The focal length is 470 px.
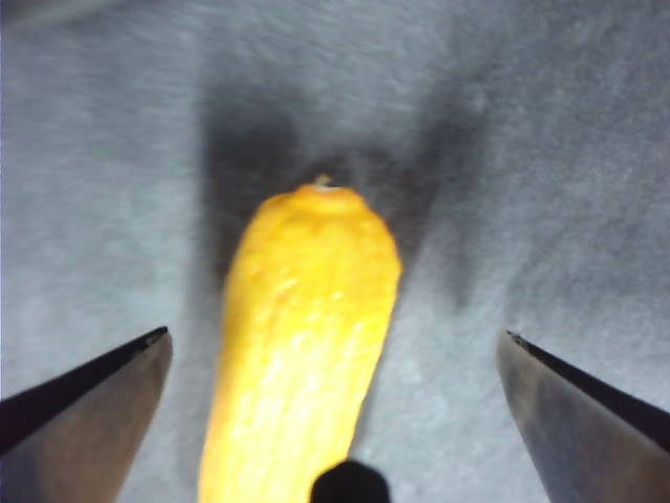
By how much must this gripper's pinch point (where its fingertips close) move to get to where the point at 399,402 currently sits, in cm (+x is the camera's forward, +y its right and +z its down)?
(3.6, 1.8, 2.2)

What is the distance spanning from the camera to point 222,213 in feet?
0.48

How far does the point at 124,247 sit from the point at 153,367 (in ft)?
0.21

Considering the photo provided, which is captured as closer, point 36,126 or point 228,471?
point 228,471

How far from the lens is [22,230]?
0.15m

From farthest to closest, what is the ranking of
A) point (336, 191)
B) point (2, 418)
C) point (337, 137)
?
point (337, 137) > point (336, 191) > point (2, 418)

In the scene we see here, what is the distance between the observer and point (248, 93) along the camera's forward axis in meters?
0.14

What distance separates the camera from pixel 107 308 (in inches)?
6.15

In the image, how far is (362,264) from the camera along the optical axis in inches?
4.34

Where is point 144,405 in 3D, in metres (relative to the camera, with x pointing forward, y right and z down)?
(0.097, -0.040, 0.032)

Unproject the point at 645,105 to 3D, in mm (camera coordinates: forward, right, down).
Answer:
(133, 85, -41)

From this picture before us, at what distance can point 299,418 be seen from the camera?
10.8 cm

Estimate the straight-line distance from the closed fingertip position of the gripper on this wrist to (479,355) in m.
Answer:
0.05

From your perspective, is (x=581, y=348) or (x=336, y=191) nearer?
(x=336, y=191)

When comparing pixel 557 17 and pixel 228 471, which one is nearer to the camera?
pixel 228 471

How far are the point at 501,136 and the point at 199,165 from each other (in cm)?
9.0

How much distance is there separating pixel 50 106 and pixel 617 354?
19.0cm

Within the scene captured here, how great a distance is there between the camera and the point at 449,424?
9.5 centimetres

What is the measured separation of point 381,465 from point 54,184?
141 millimetres

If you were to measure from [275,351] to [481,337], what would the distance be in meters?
0.07

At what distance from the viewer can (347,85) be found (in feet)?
0.45

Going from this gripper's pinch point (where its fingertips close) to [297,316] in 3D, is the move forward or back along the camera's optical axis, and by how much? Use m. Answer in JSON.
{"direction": "back", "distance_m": 0.018}

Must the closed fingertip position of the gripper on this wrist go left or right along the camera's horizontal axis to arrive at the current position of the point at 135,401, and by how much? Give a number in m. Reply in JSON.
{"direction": "left", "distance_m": 0.041}

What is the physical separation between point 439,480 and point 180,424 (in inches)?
2.20

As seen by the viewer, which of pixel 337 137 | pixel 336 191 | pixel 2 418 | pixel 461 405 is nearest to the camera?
pixel 2 418

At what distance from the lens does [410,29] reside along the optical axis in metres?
0.13

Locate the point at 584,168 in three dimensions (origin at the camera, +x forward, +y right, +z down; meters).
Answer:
(0.138, 0.070, -0.024)
